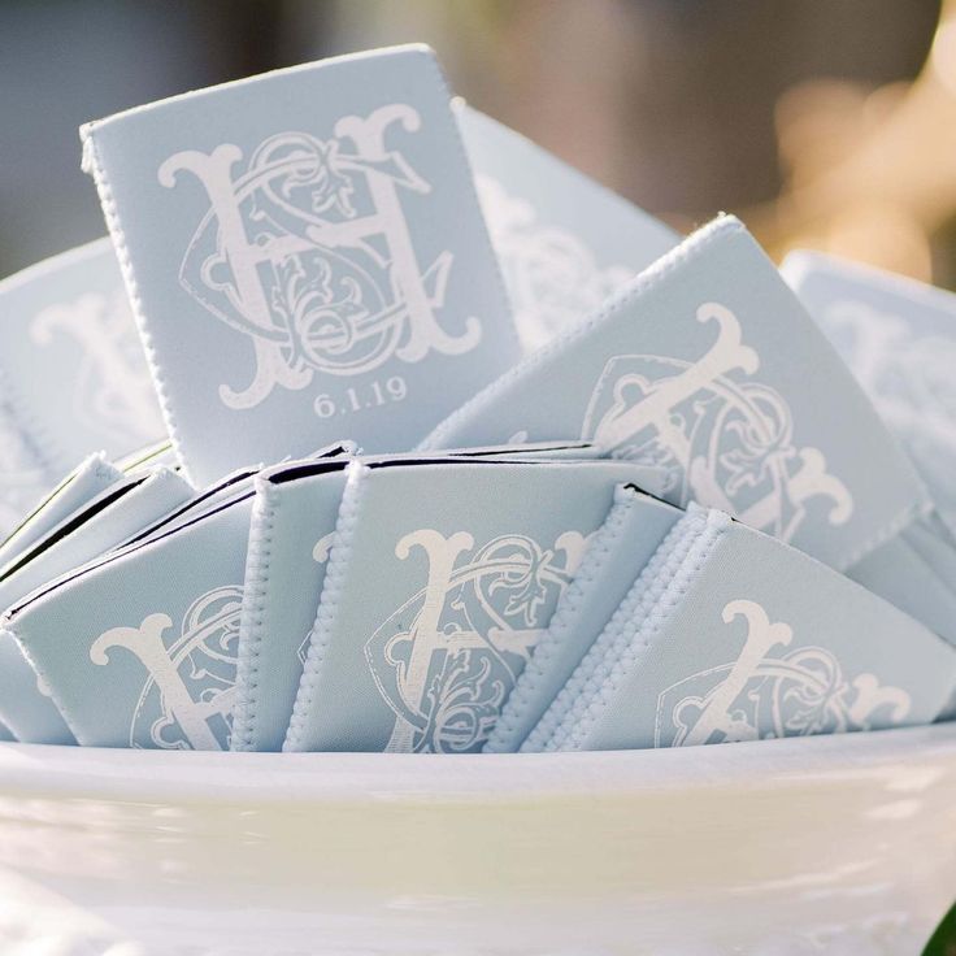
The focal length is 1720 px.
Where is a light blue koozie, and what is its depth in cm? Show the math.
Position in the image: (715, 400)
Opposite edges: (551, 342), (925, 494)
Apparent size = sqrt((925 - 551)**2 + (494 - 342)**2) = 404 px
True size ~ 11.6 cm
Distance = focal length * true size / apparent size = 1720 * 11.6 / 404 = 49.4 cm
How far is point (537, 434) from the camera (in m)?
0.483
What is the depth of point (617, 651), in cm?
45.1
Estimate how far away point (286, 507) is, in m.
0.425
